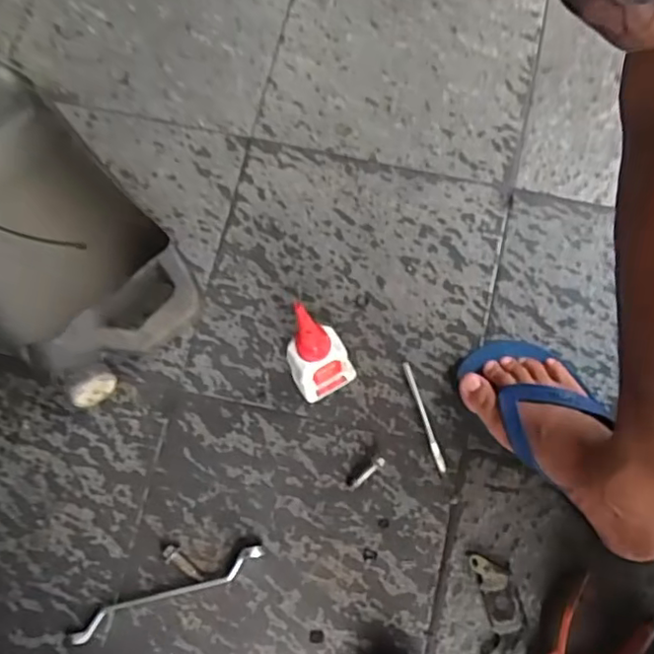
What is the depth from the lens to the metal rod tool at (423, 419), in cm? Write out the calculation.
Edge pixels: (404, 361), (445, 476)
Actual size across the line of sight ≈ 12.6 cm
Size in the image = √((445 - 404)² + (476 - 361)²) = 122 px
Focal length ≈ 620 px
Depth = focal length × actual size / size in the image = 620 × 12.6 / 122 = 64.0 cm
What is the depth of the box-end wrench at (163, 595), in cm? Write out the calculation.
Edge pixels: (67, 640), (264, 549)
Actual size across the line of sight ≈ 20.5 cm
Size in the image = √((264 - 67)² + (640 - 549)²) = 217 px
Depth = focal length × actual size / size in the image = 620 × 20.5 / 217 = 58.6 cm
